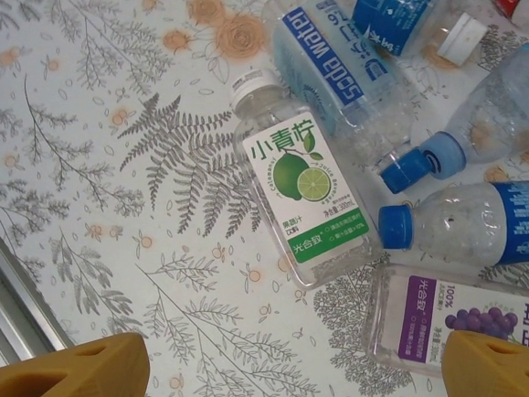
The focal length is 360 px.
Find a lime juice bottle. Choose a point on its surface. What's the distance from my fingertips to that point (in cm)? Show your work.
Where the fingertips would meet: at (295, 350), depth ≈ 9.4 cm
Lime juice bottle: at (317, 219), depth ≈ 23.6 cm
Ahead = object depth - fingertip depth = 23.6 - 9.4 = 14.2 cm
Right of the fingertips ≈ 1.5 cm
Down from the fingertips ≈ -3.4 cm
Straight-line distance = √(ahead² + right² + down²) = √(14.2² + 1.5² + (-3.4)²) = 14.7 cm
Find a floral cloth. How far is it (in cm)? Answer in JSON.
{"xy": [134, 229], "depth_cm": 28.2}
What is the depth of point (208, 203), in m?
0.283
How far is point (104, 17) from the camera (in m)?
0.313
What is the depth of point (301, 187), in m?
0.240
